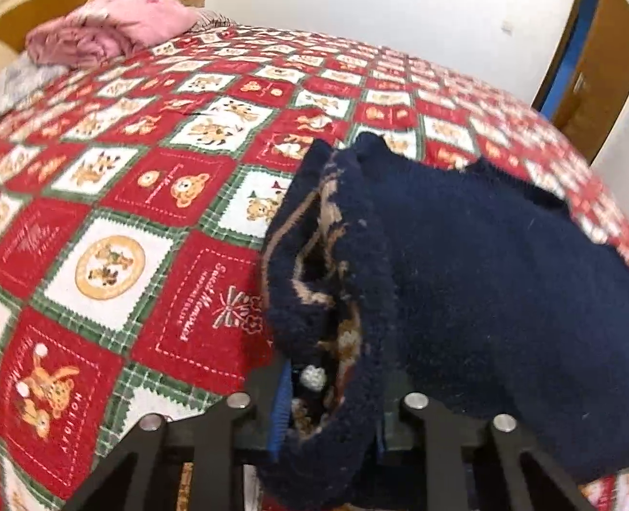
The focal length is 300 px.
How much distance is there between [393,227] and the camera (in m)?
0.174

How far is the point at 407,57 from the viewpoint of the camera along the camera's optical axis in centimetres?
94.1

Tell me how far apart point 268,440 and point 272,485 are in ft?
0.097

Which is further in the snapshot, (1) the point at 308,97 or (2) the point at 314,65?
(2) the point at 314,65

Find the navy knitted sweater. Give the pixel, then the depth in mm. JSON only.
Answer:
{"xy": [505, 279], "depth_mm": 165}

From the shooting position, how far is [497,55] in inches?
58.42

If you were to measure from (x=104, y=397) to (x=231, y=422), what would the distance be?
0.329 feet

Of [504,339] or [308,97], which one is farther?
[308,97]

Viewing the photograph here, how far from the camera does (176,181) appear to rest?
0.730 feet

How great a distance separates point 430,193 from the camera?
210 millimetres

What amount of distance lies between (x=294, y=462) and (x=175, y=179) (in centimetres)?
22.5

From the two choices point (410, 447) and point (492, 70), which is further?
point (492, 70)

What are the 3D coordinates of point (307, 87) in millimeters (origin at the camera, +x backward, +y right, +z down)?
(-429, -13, -275)

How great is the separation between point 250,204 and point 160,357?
0.129 meters

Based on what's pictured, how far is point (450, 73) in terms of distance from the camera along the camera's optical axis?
926 mm

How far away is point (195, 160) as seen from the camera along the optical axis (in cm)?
24.5

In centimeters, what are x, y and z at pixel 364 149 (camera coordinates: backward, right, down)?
(-23.0, 4.1, -8.8)

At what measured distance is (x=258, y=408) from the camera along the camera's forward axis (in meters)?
0.074
